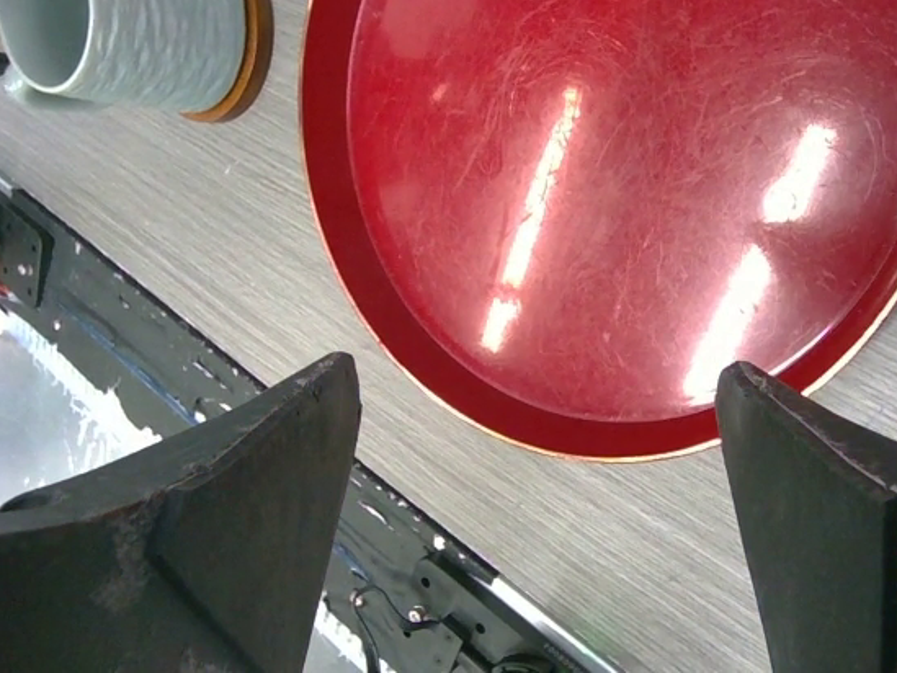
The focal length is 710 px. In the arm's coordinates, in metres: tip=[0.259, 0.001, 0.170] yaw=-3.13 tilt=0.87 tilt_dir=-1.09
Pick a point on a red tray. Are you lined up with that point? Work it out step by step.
Red tray: at (638, 93)
Going straight down, the gripper lands at: (727, 291)
Offset right in the picture ~ -0.040 m
Offset up in the picture ~ 0.082 m
Picture right, in the arm's axes = (cos(yaw), sin(yaw)) = (cos(-3.13), sin(-3.13)) = (-1.000, -0.012)
Picture up, in the arm's axes = (-sin(yaw), cos(yaw)) = (0.012, -1.000)
Move = offset right * picture right + offset up * picture up = -0.040 * (-1.000, -0.012) + 0.082 * (0.012, -1.000) = (0.041, -0.082) m
New position = tip + move = (0.259, 0.001) + (0.041, -0.082) = (0.300, -0.081) m
Length of the move = sqrt(0.041**2 + (-0.082)**2) = 0.092 m
Lined up (within 0.02 m)? 0.092 >= 0.02, so no
